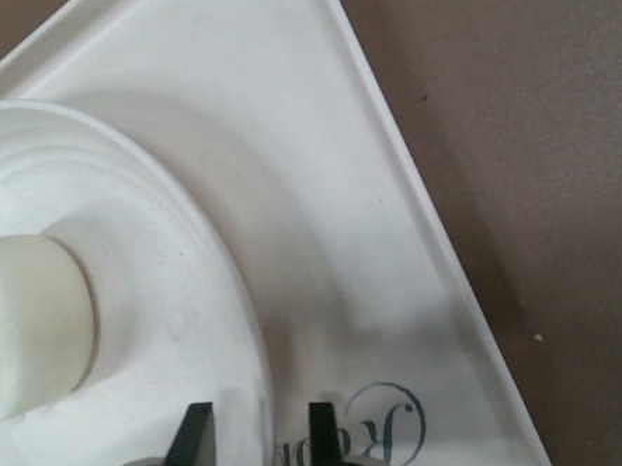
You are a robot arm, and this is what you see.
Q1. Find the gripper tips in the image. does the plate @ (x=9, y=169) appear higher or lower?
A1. In the image, the plate @ (x=9, y=169) appears higher than the gripper tips.

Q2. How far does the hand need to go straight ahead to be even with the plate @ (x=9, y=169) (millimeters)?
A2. About 37 millimeters along the axis.

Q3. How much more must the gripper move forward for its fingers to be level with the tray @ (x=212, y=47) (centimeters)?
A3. Still 2.5 centimeters.

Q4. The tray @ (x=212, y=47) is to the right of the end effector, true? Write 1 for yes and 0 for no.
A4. 0

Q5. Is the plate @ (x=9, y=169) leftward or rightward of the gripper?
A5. Pretty sure it's left.

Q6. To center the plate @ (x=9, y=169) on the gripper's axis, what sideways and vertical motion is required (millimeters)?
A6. Go 90 millimeters to the left and 79 millimeters up.

